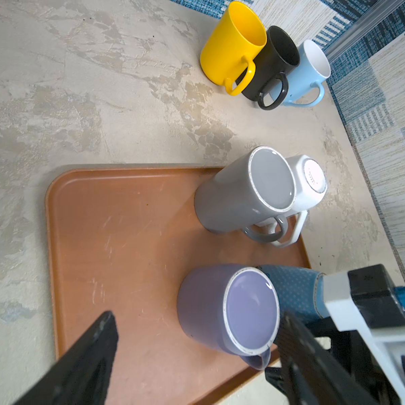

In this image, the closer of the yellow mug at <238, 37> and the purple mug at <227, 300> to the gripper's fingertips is the purple mug.
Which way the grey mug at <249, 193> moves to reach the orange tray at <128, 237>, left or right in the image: left.
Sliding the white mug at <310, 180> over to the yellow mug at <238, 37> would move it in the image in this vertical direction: up.
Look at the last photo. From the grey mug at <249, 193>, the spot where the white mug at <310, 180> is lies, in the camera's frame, 9.4cm right, 1.6cm up and 6.2cm forward.
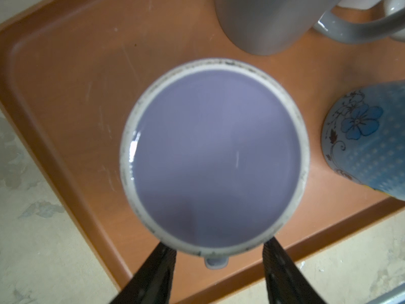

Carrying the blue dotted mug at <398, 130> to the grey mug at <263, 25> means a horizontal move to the left in the frame.
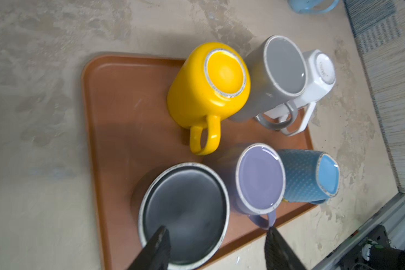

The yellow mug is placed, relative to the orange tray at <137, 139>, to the right in this shot.
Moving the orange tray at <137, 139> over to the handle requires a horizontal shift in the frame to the right.
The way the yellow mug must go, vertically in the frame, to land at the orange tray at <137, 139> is down.
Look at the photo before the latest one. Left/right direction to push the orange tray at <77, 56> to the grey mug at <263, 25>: right.
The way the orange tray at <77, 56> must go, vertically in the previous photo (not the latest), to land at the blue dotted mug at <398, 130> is down.
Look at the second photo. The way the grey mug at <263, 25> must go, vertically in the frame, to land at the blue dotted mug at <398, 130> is down.
